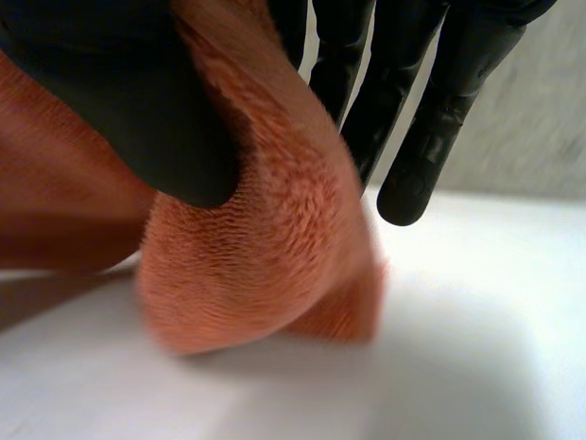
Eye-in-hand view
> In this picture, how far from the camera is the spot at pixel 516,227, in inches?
14.5
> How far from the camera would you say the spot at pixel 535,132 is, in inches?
19.8
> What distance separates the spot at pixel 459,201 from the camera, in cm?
49.4
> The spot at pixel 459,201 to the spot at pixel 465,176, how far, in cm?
8.6
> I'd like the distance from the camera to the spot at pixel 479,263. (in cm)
26.7
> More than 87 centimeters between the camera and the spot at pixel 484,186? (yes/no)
no
